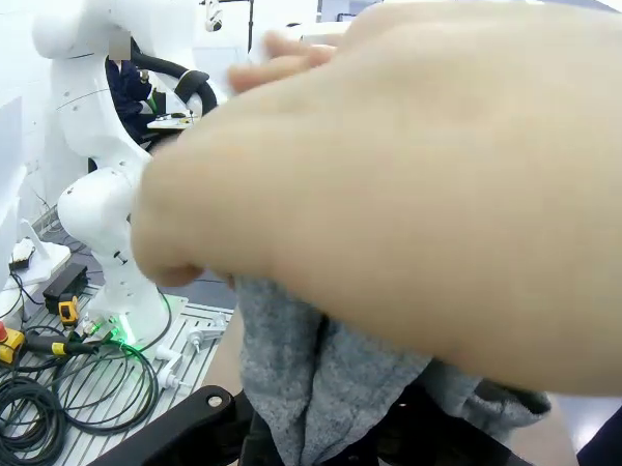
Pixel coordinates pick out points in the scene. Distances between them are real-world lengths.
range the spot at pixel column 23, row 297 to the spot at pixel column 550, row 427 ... 119.1 cm
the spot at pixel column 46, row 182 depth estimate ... 251.1 cm
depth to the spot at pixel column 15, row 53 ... 173.2 cm
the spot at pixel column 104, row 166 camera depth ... 66.1 cm
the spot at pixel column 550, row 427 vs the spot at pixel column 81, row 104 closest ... the spot at pixel column 550, row 427
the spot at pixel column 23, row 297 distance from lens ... 77.3 cm
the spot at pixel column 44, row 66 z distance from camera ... 209.2 cm
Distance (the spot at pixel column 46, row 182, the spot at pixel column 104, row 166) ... 255.9 cm
